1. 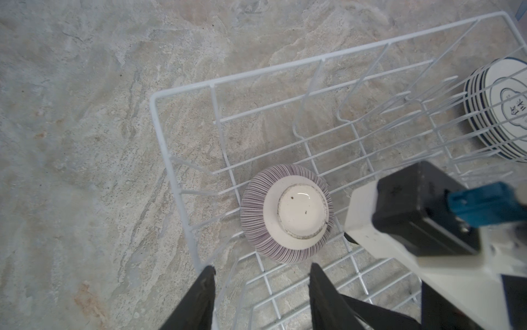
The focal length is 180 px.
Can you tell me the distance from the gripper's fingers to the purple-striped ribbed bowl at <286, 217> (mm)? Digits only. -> 87
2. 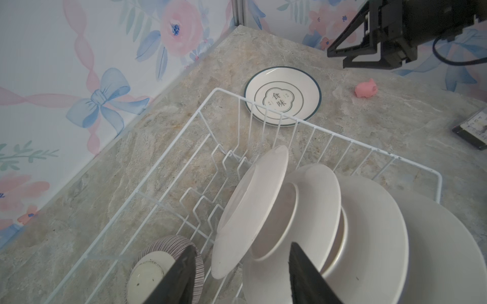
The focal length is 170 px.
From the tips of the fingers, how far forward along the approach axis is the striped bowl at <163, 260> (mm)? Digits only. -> 84
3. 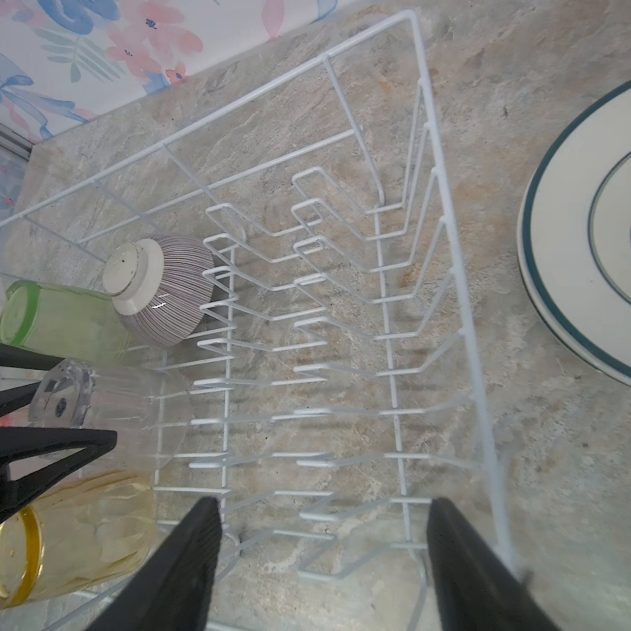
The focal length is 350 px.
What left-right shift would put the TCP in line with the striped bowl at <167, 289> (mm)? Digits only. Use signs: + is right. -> -133
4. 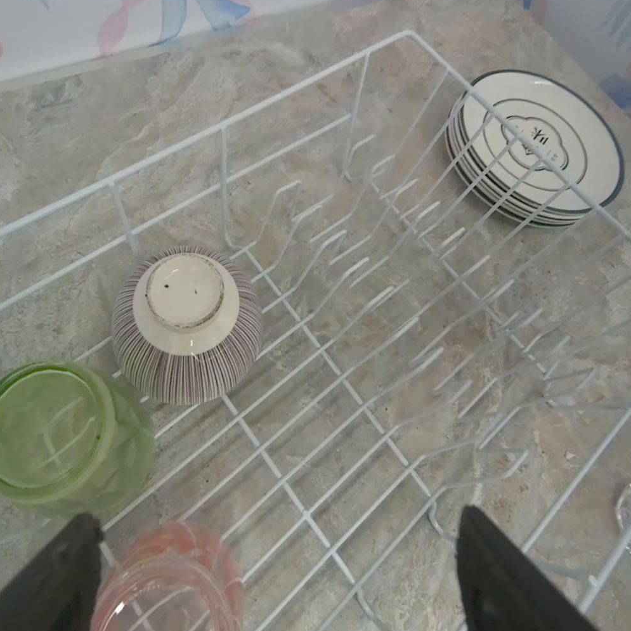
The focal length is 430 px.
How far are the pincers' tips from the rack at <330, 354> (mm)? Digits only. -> 271
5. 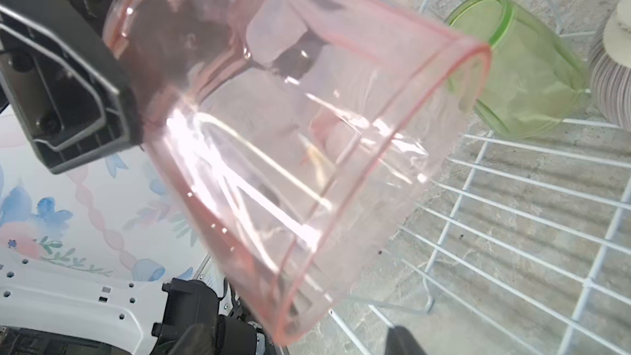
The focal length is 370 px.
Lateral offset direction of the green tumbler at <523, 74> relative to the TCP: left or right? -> right
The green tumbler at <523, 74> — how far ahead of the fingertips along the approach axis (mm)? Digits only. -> 191
